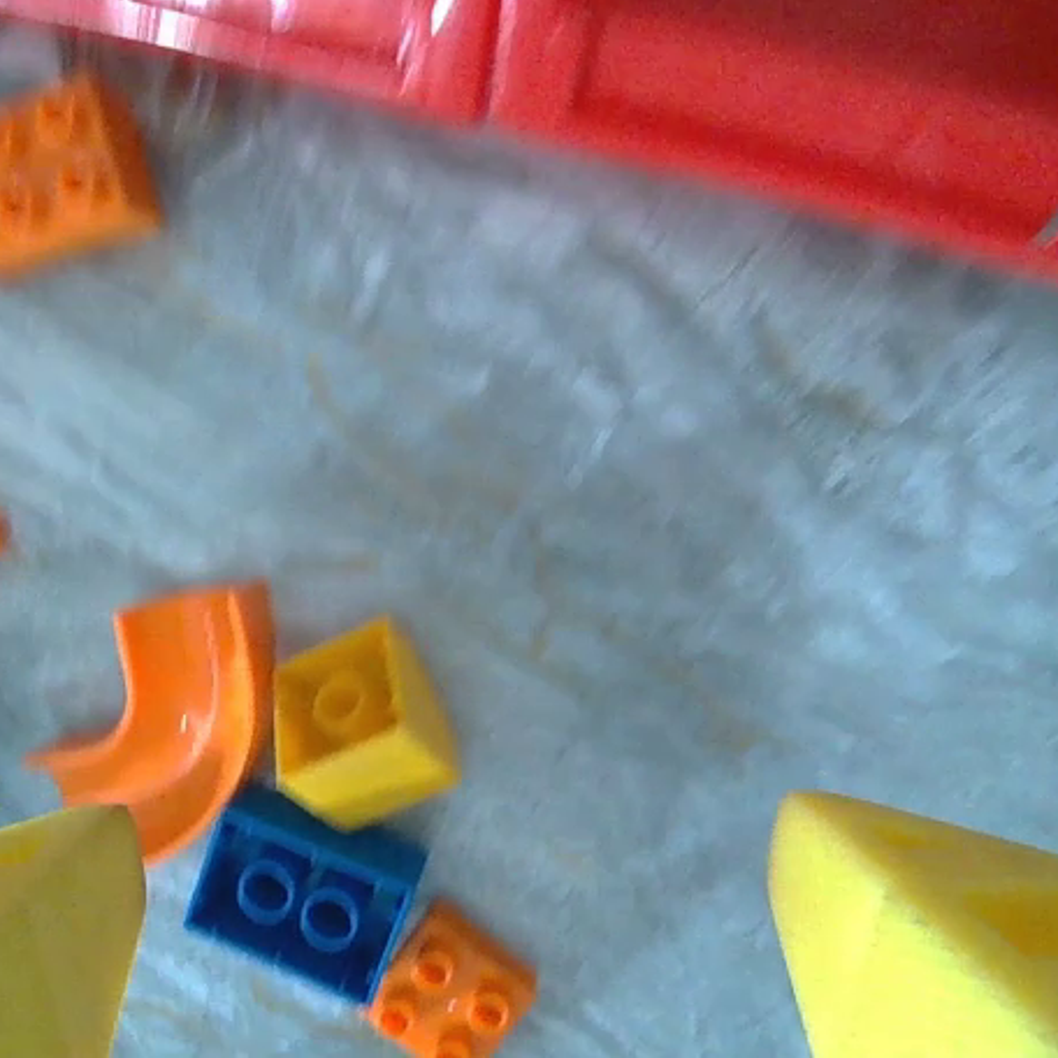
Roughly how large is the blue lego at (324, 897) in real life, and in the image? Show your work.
Actual size ≈ 4.8 cm
Opposite edges: (208, 851), (400, 928)
Apparent size = √((400 − 208)² + (928 − 851)²) = 207 px
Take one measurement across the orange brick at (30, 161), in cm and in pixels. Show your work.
Actual size ≈ 3.4 cm
Opposite edges: (14, 105), (58, 256)
Apparent size = √((58 − 14)² + (256 − 105)²) = 157 px
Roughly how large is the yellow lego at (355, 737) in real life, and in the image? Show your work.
Actual size ≈ 4.1 cm
Opposite edges: (315, 647), (389, 810)
Apparent size = √((389 − 315)² + (810 − 647)²) = 179 px
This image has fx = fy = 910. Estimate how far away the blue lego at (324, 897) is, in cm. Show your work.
Depth = focal length × actual size / apparent size = 910 × 4.8 / 207 = 21.1 cm
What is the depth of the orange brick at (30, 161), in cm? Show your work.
Depth = focal length × actual size / apparent size = 910 × 3.4 / 157 = 19.7 cm
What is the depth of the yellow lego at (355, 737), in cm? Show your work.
Depth = focal length × actual size / apparent size = 910 × 4.1 / 179 = 20.8 cm
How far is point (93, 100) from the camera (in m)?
0.202
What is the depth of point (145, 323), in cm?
22.4
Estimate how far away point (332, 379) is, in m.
0.218
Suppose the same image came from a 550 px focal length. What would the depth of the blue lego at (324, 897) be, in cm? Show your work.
Depth = focal length × actual size / apparent size = 550 × 4.8 / 207 = 12.8 cm
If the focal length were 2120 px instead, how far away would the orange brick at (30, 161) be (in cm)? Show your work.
Depth = focal length × actual size / apparent size = 2120 × 3.4 / 157 = 45.9 cm
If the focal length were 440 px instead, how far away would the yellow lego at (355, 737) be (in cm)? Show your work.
Depth = focal length × actual size / apparent size = 440 × 4.1 / 179 = 10.1 cm
